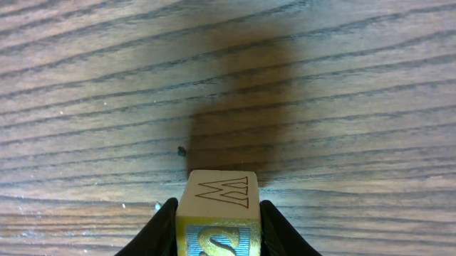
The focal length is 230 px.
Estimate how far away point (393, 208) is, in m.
0.107
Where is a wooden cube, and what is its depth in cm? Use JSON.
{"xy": [217, 214], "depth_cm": 7.5}
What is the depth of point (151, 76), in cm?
9.6
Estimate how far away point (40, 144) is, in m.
0.112
